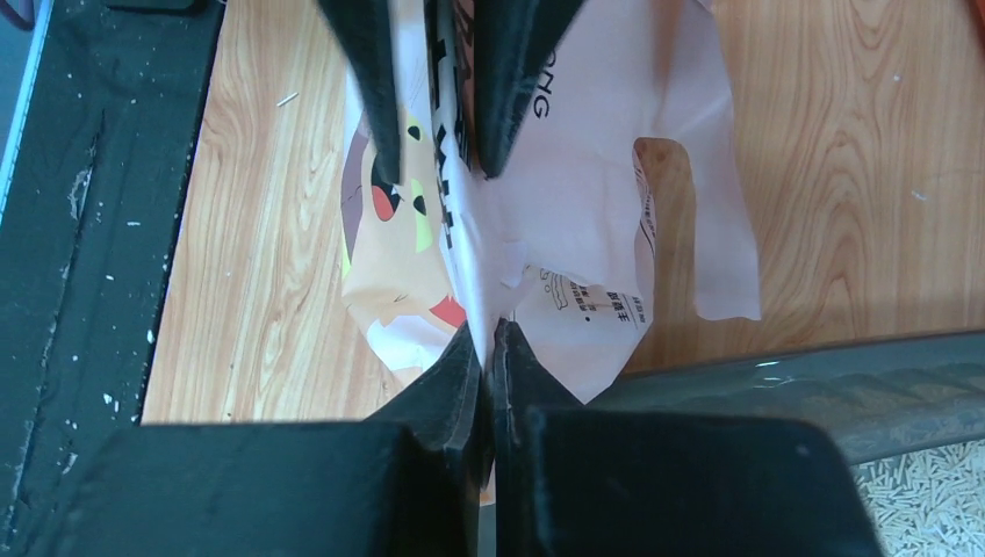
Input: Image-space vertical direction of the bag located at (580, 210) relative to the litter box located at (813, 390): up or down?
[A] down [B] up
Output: [B] up
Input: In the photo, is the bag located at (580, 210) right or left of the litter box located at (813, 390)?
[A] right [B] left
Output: [B] left
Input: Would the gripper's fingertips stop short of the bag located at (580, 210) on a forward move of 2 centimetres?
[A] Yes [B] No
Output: [A] Yes
